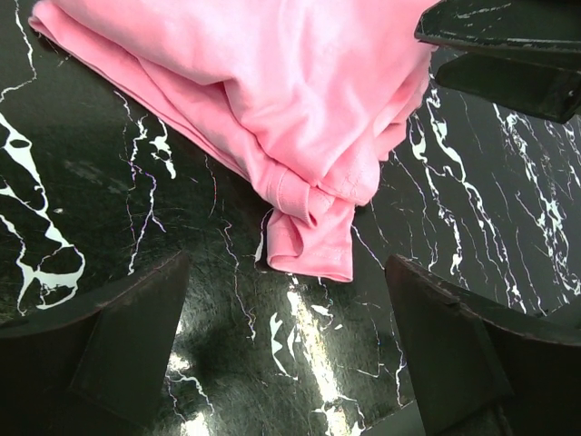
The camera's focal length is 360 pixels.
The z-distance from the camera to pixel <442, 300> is 3.9 inches.
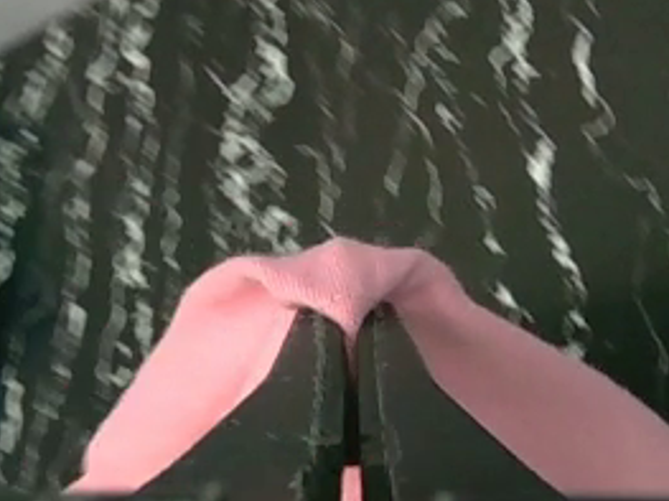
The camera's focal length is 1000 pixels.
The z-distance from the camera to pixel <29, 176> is 33.9 inches.
